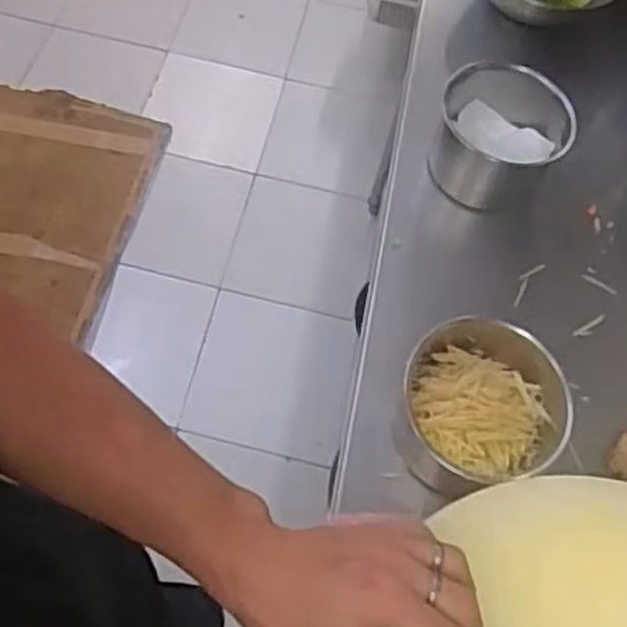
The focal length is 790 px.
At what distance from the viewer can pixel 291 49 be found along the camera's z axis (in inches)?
73.04

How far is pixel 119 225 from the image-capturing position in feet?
5.367

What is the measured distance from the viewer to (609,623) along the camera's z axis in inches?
20.00

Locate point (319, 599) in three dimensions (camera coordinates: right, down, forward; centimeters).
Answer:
(0.2, 14.3, 42.9)

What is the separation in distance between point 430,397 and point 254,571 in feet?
0.699

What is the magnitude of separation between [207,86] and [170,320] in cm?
58.3

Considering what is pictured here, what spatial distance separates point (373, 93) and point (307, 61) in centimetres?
19.3

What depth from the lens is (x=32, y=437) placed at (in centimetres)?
42.6

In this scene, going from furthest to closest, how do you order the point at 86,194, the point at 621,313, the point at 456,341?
the point at 86,194 > the point at 621,313 > the point at 456,341

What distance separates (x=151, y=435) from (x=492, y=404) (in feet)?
0.899

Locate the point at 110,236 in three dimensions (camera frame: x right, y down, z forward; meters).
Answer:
(-0.421, -0.162, 1.615)

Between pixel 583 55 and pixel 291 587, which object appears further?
pixel 583 55

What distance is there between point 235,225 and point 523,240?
108.0 centimetres

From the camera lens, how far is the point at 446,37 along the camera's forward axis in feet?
2.979

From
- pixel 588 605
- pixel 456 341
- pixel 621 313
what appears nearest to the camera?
pixel 588 605

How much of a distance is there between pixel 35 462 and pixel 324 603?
0.549 feet

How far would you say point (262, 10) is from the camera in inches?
76.53

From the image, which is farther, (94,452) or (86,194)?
(86,194)

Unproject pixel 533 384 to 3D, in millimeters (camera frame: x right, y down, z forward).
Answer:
(167, 51, 626)

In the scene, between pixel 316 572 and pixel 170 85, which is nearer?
pixel 316 572

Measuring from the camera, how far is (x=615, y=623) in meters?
0.508

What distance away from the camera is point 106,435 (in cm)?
43.2

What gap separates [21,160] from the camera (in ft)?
5.488
